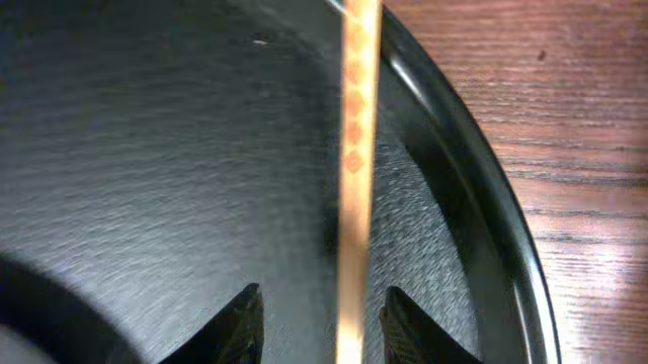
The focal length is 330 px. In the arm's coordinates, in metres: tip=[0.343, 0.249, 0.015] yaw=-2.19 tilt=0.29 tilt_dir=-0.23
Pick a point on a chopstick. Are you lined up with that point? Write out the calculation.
Chopstick: at (355, 153)
Going straight down, the gripper lands at: (328, 269)
Error right in the image ≈ 0.009 m
Error up in the image ≈ 0.043 m
Image right, in the arm's axes = (cos(yaw), sin(yaw)) = (cos(-2.19), sin(-2.19)) = (-0.580, -0.814)
Image up, in the arm's axes = (-sin(yaw), cos(yaw)) = (0.814, -0.580)
Move = error right * image right + error up * image up = 0.009 * (-0.580, -0.814) + 0.043 * (0.814, -0.580) = (0.030, -0.032) m
Target = tip + move = (0.343, 0.249) + (0.030, -0.032) = (0.373, 0.217) m
Length of the move = sqrt(0.030^2 + (-0.032)^2) = 0.044 m
Lined up (within 0.02 m)? 0.044 >= 0.02, so no
